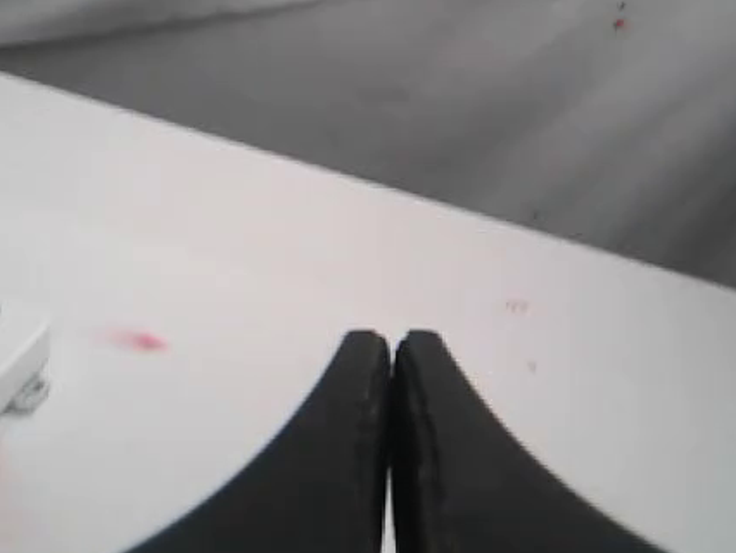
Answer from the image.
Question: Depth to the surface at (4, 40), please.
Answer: Depth: 1.005 meters.

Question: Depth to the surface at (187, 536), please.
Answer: Depth: 0.068 meters.

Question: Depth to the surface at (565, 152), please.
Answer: Depth: 0.961 meters.

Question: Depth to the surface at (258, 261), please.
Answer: Depth: 0.566 meters.

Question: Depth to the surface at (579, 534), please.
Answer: Depth: 0.069 meters.

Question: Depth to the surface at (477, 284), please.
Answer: Depth: 0.613 meters.

